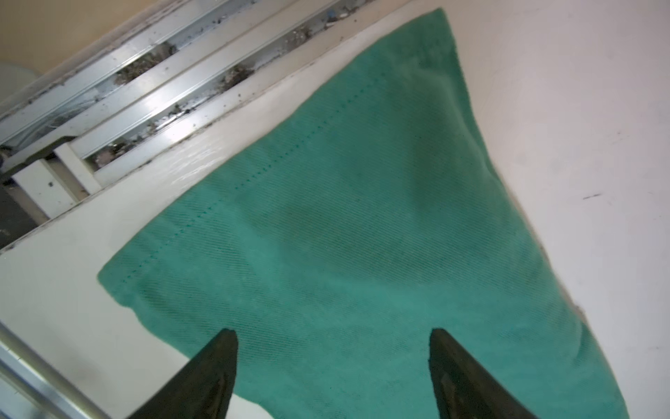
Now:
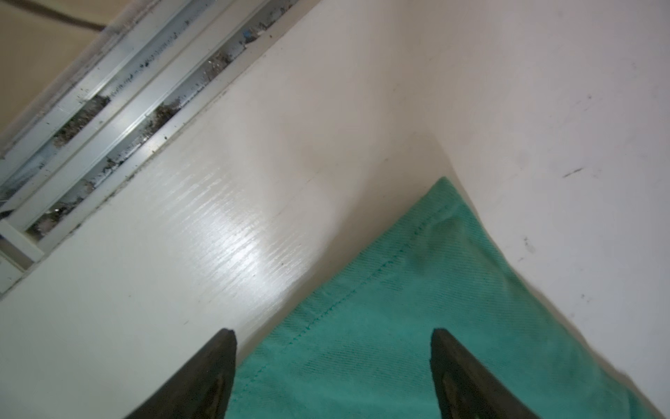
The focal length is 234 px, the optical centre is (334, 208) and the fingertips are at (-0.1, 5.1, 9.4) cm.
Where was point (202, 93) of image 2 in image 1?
[280, 60]
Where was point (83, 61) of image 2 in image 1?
[162, 6]
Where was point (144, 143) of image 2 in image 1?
[214, 96]
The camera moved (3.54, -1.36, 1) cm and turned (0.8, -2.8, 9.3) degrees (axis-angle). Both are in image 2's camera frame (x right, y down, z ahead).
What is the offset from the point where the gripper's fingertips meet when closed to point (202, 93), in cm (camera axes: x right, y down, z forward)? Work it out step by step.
Match in image 1: (280, 60)
Lens distortion: small
With the camera's turn undone = (280, 60) rotated by (-0.8, 2.8, -9.3) degrees = (270, 76)
Disparity in x = 270 - 202 = 68 px
Pixels from centre = 270 - 334 = -64 px
Depth = (focal length · move right - pixels from centre · move ahead) / disparity = (234 · 3.54 - (-64) · 1) / 68 = (828.36 - (-64)) / 68 = 892.36 / 68 = 13.1 cm
Right of the camera ≈ -7.4 cm
Down from the camera ≈ -6.0 cm
Offset = (right, down, depth) - fingertips = (-7.4, -6.0, 13.1) - (-0.1, 5.1, 9.4) = (-7.3, -11.1, 3.7) cm
Between the fingers? no
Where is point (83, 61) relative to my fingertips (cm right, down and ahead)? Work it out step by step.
Match in image 1: (162, 6)
Lens distortion: small
With the camera's turn undone = (162, 6) rotated by (-0.8, 2.8, -9.3) degrees = (152, 47)
Disparity in x = 152 - 83 = 69 px
Pixels from centre = 152 - 334 = -182 px
Depth = (focal length · move right - pixels from centre · move ahead) / disparity = (234 · 3.54 - (-182) · 1) / 69 = (828.36 - (-182)) / 69 = 1010.36 / 69 = 14.6 cm
Right of the camera ≈ -15.7 cm
Down from the camera ≈ -8.6 cm
Offset = (right, down, depth) - fingertips = (-15.7, -8.6, 14.6) - (-0.1, 5.1, 9.4) = (-15.6, -13.7, 5.2) cm
Between the fingers? no
